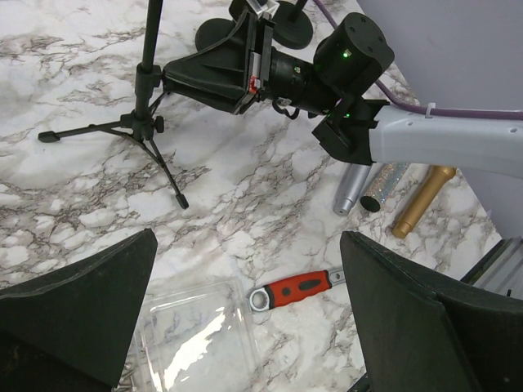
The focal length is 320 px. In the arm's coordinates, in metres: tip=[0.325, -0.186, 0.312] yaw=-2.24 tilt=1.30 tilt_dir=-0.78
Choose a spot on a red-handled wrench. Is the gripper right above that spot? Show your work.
Red-handled wrench: at (280, 293)
Spot straight below the gripper: (167, 299)
Offset right in the picture ≈ 0.150 m
Offset up in the picture ≈ 0.014 m
Picture right, in the arm's axes = (cos(yaw), sin(yaw)) = (cos(-2.24), sin(-2.24)) = (-0.620, -0.784)
Picture up, in the arm's axes = (-sin(yaw), cos(yaw)) = (0.784, -0.620)
Move = offset right × picture right + offset up × picture up = 0.150 × (-0.620, -0.784) + 0.014 × (0.784, -0.620) = (-0.082, -0.126) m
Goal = tip + move = (0.325, -0.186) + (-0.082, -0.126) = (0.243, -0.312) m
Length of the move = √((-0.082)² + (-0.126)²) = 0.150 m
Lined up (within 0.02 m)? 0.150 ≥ 0.02, so no
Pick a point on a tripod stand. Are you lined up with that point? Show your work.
Tripod stand: at (140, 120)
Spot straight below the gripper: (167, 299)
Offset right in the picture ≈ -0.064 m
Offset up in the picture ≈ 0.198 m
Picture right, in the arm's axes = (cos(yaw), sin(yaw)) = (cos(-2.24), sin(-2.24)) = (-0.620, -0.784)
Picture up, in the arm's axes = (-sin(yaw), cos(yaw)) = (0.784, -0.620)
Move = offset right × picture right + offset up × picture up = -0.064 × (-0.620, -0.784) + 0.198 × (0.784, -0.620) = (0.195, -0.073) m
Goal = tip + move = (0.325, -0.186) + (0.195, -0.073) = (0.520, -0.259) m
Length of the move = √(0.195² + (-0.073)²) = 0.208 m
Lined up (within 0.02 m)? 0.208 ≥ 0.02, so no
